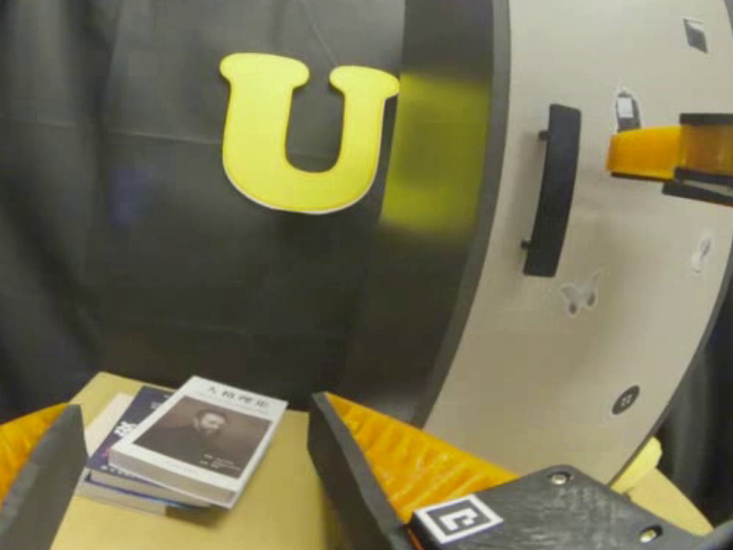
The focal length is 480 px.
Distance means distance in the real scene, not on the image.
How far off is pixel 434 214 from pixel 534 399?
9.85 inches

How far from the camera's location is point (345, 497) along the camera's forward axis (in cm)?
11.9

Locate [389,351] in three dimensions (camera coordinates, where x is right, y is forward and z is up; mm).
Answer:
(32, 567, -104)

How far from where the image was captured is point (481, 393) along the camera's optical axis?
44.8 cm

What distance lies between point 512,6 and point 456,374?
375 mm

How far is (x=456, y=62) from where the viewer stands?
44.6cm

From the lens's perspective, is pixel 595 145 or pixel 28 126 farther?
pixel 28 126

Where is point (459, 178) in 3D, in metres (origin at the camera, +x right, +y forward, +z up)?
(0.092, 0.434, 0.098)

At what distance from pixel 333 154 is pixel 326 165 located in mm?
28

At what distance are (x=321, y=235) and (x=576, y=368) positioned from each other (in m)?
0.608

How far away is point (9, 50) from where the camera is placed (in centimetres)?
61.9

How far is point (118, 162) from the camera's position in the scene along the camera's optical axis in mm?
784

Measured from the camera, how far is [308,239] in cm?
92.7

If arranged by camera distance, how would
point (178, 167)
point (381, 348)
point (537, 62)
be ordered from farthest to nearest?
point (178, 167) > point (381, 348) > point (537, 62)

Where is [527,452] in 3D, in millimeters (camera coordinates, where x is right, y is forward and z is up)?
(205, 495, -236)

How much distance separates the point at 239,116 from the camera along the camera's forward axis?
2.727ft

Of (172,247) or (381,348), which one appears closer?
(381,348)

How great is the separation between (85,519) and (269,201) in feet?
2.309

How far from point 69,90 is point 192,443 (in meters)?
0.780

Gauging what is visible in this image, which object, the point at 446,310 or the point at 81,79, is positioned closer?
the point at 446,310

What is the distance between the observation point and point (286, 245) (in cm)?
91.8

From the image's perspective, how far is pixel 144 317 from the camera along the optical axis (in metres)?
0.877

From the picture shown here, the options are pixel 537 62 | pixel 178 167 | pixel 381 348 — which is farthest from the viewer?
pixel 178 167
